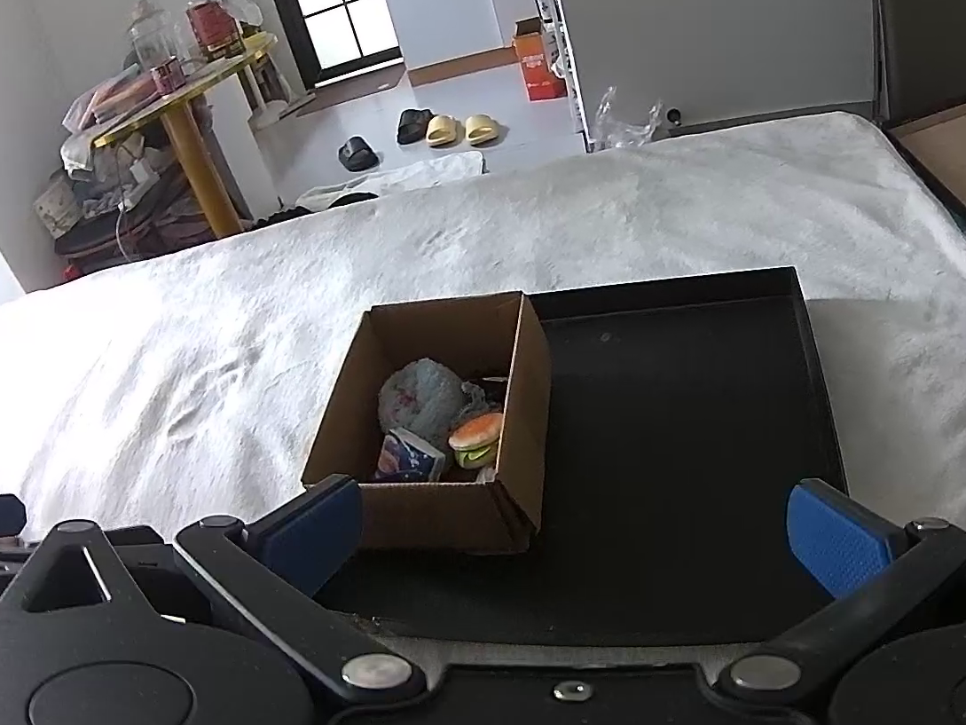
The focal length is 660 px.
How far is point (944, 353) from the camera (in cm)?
48.3
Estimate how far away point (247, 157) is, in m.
1.858
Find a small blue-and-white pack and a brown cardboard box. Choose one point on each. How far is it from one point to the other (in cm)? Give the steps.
Small blue-and-white pack: at (406, 456), depth ≈ 45.2 cm
Brown cardboard box: at (430, 518), depth ≈ 41.3 cm
Gap across the image ≈ 4.1 cm
Depth gap = 45.2 - 41.3 = 3.9 cm
Total distance = √(gap across the image² + depth gap²) = √(4.1² + 3.9²) = 5.7 cm
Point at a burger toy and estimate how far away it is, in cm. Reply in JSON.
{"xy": [478, 437], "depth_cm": 44.3}
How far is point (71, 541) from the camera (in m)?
0.069
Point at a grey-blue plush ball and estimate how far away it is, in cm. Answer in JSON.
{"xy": [420, 396], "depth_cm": 49.4}
